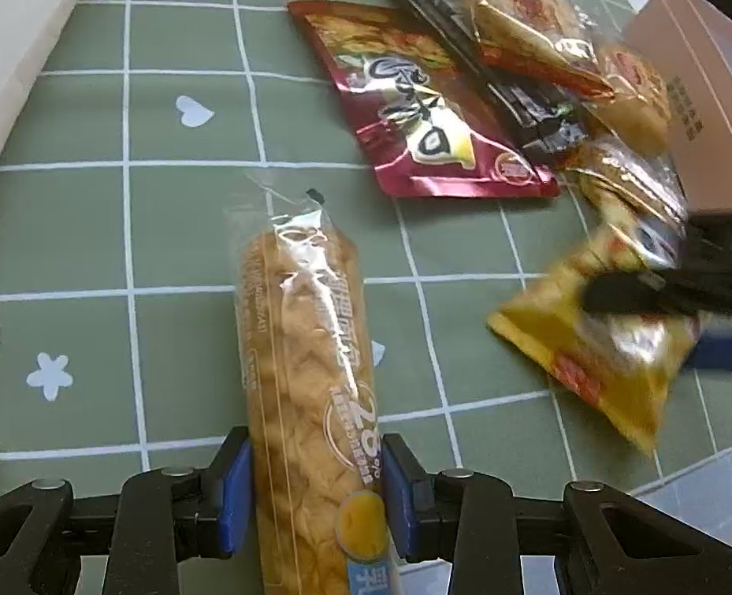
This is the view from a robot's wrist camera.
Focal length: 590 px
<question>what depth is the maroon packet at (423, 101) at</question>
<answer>It's 23.1 cm away.</answer>
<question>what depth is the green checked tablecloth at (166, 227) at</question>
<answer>It's 18.4 cm away.</answer>
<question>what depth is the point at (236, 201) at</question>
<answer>It's 19.8 cm away.</answer>
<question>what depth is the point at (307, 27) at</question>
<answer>It's 24.5 cm away.</answer>
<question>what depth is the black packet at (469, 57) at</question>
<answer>It's 26.7 cm away.</answer>
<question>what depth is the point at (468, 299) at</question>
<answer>It's 21.9 cm away.</answer>
